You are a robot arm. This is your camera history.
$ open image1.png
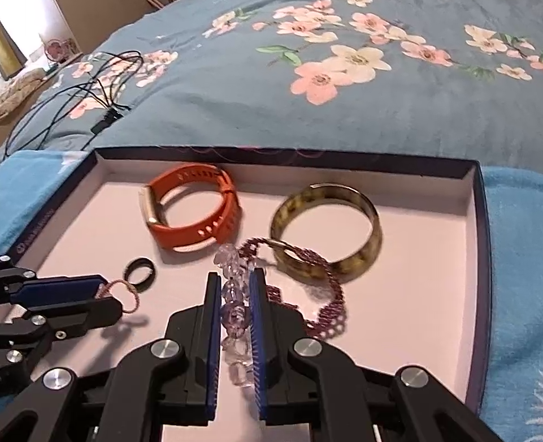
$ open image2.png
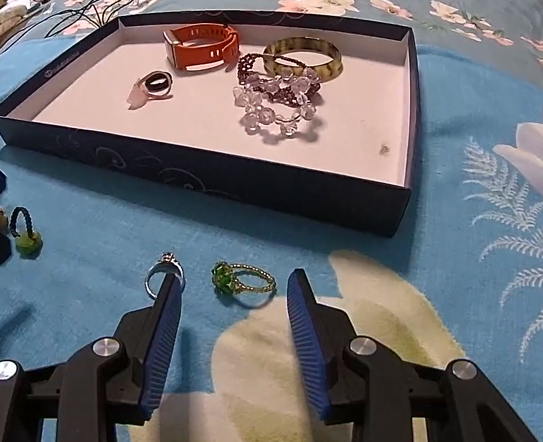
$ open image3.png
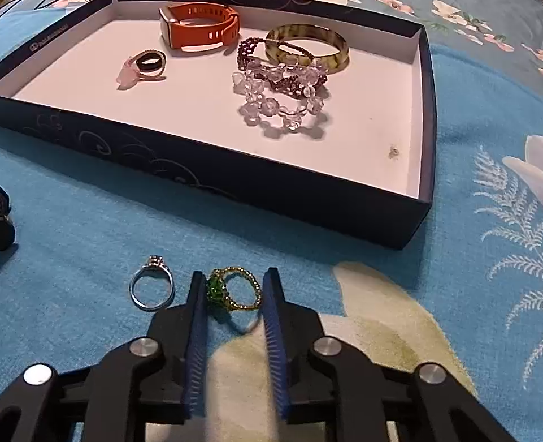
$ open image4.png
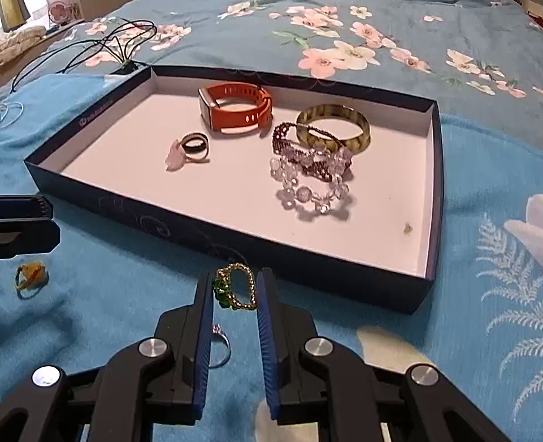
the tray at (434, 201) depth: 19.4cm.
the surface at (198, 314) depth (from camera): 9.5cm.
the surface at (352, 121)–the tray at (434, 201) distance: 12.6cm.
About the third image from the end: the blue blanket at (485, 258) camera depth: 14.1cm.
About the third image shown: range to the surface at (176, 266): 13.5cm.
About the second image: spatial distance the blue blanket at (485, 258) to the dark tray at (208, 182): 13.9cm.
